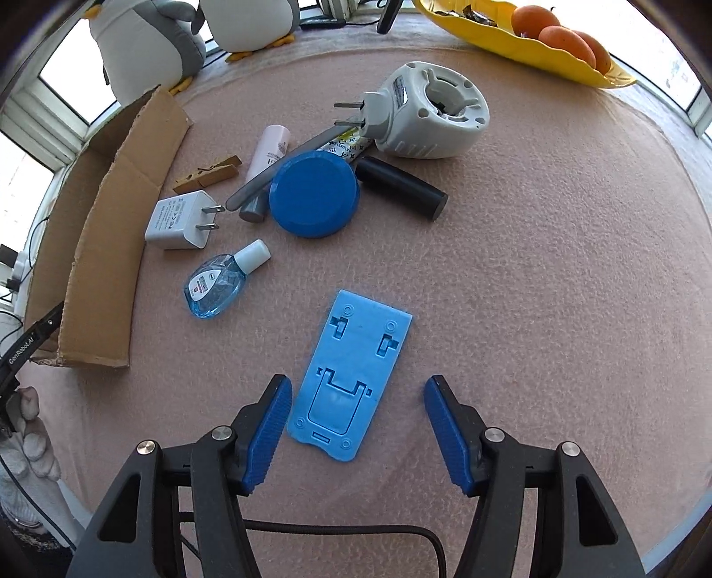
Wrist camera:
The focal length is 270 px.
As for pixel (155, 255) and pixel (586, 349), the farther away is pixel (155, 255).
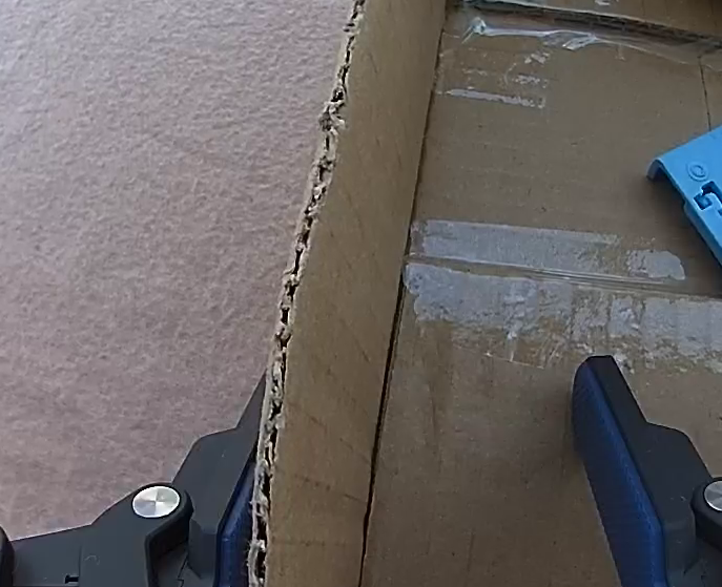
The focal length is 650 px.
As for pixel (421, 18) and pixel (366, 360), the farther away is pixel (421, 18).
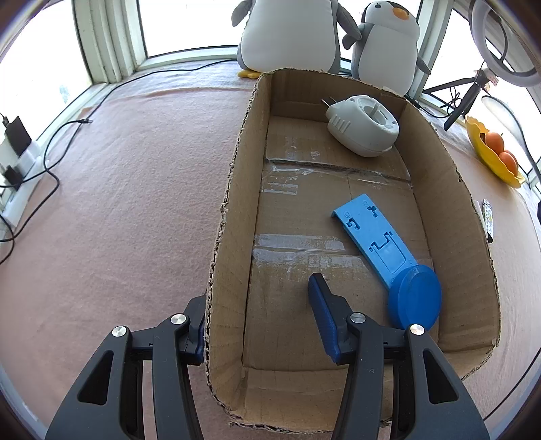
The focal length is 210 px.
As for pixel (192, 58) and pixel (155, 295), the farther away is pixel (192, 58).
